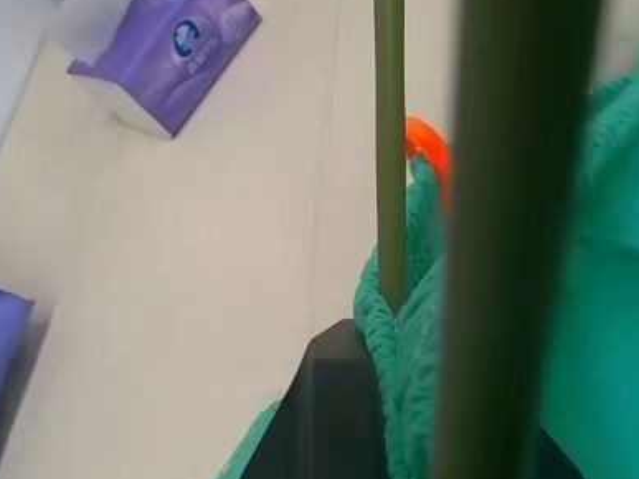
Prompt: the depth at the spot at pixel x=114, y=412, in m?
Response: roughly 0.359 meters

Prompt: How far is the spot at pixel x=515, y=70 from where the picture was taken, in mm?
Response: roughly 46 millimeters

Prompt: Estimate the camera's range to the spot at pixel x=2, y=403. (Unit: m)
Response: roughly 0.426 meters

